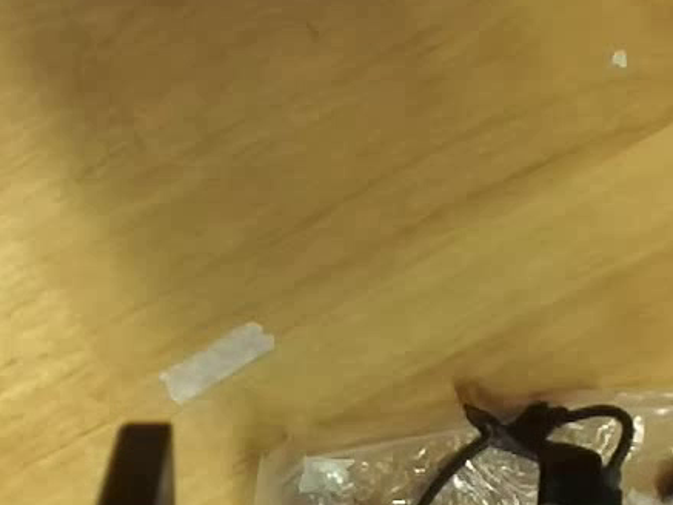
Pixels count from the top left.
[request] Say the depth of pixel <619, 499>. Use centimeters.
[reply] 39.8 cm.
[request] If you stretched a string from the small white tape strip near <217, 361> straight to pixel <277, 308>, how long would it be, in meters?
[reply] 0.027 m.
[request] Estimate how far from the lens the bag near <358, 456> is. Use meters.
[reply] 0.395 m.
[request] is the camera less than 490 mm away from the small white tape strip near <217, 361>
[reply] Yes.
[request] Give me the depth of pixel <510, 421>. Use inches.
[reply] 15.8 in.
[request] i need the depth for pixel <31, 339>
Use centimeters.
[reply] 37.5 cm.
